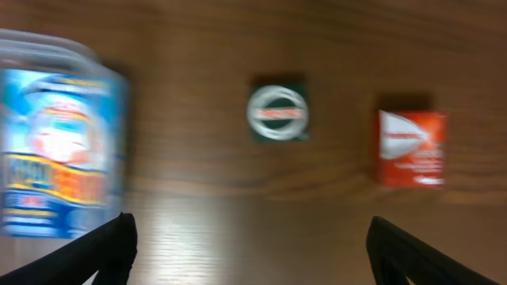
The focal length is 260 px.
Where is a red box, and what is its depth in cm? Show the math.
Position in the image: (410, 131)
Edge pixels: (409, 186), (410, 111)
Size in pixels = √((410 − 409)² + (186 − 111)²) = 75 px
Real size ≈ 8.4 cm
Depth = focal length × real size / size in pixels = 260 × 8.4 / 75 = 29.1 cm
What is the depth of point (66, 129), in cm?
25.8
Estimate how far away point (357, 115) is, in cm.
31.0
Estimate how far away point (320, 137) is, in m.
0.310
